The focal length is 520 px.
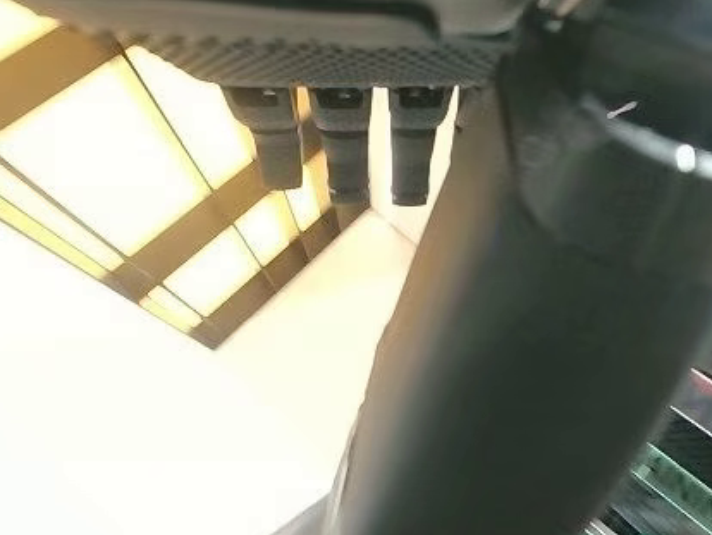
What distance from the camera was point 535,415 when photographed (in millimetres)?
63

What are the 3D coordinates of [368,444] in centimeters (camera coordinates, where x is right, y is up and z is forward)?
(0.2, -2.6, 8.0)

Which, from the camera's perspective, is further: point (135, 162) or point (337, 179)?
point (135, 162)

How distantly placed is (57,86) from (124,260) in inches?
17.60

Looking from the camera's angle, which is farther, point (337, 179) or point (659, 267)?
point (337, 179)

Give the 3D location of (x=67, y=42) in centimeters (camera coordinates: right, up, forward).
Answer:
(-38.7, 30.7, 74.1)

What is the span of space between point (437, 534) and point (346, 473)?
0.020 metres

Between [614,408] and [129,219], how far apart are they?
1.126 meters

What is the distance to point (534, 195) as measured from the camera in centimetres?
5.2

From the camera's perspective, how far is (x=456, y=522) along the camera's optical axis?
7.4cm

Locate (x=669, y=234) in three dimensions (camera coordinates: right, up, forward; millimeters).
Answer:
(31, 3, 49)

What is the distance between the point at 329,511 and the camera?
0.098 metres

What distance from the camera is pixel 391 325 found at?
0.250ft

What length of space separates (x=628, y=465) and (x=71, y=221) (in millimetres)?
1062

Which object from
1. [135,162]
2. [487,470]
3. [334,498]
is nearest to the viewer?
[487,470]

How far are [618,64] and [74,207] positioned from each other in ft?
3.448

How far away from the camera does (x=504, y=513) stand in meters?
0.071

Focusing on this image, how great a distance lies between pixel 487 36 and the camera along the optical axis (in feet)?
0.189

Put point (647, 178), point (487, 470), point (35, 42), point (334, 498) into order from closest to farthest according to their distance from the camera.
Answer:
1. point (647, 178)
2. point (487, 470)
3. point (334, 498)
4. point (35, 42)

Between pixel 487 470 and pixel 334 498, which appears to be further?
pixel 334 498

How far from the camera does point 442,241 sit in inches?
2.49

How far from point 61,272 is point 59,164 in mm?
173

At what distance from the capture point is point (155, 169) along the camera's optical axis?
103.0cm
